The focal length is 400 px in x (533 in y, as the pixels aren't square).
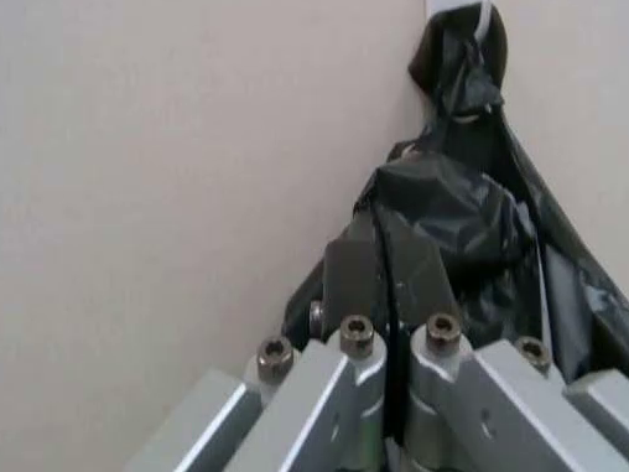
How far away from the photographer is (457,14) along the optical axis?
292 millimetres

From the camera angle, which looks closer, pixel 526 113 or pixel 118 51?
pixel 118 51

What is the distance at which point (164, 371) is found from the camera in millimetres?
282

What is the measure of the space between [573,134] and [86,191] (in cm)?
40.7

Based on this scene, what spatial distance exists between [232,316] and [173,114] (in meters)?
0.110

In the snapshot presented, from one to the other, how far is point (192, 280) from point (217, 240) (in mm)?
26

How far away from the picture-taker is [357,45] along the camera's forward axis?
0.924 ft

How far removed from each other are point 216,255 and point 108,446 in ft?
0.401

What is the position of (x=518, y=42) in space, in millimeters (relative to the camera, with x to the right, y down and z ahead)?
(176, -125, 330)

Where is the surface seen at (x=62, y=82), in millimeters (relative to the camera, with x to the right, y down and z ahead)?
(-142, -65, 233)

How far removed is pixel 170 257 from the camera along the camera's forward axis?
0.880 ft

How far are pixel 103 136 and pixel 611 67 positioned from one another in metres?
0.437

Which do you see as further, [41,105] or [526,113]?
[526,113]

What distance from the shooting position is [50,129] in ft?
0.771

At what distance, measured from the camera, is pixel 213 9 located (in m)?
0.249

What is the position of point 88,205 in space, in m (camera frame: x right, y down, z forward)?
(-0.136, -0.014, 0.248)

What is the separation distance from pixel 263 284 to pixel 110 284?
97mm

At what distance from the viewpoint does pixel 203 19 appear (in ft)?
0.814

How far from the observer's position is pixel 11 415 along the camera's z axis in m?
0.259

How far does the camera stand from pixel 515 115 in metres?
0.342

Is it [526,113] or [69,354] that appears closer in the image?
[69,354]
